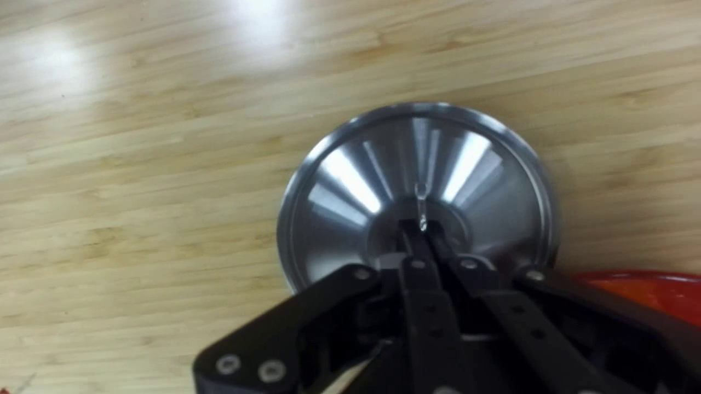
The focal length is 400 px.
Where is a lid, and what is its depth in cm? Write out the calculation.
Position in the image: (402, 164)
Opposite edges: (282, 204), (546, 178)
Size in the image = √((546 - 282)² + (204 - 178)²) = 265 px
Real size ≈ 11.5 cm
Depth = focal length · real size / size in the image = 400 · 11.5 / 265 = 17.4 cm
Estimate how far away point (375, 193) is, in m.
0.174
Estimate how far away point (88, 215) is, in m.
0.223
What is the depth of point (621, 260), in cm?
19.7
